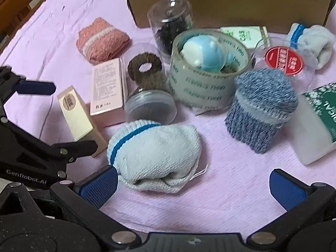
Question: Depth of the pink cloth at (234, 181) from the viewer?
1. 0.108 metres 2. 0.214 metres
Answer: 2. 0.214 metres

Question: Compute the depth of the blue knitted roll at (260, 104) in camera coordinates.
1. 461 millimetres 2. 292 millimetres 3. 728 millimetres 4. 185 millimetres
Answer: 4. 185 millimetres

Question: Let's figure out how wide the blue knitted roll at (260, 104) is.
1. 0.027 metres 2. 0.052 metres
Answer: 2. 0.052 metres

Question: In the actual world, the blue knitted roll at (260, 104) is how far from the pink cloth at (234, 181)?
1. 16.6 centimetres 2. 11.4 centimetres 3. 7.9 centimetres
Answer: 3. 7.9 centimetres

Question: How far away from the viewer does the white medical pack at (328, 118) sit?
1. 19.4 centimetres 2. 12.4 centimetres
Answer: 1. 19.4 centimetres

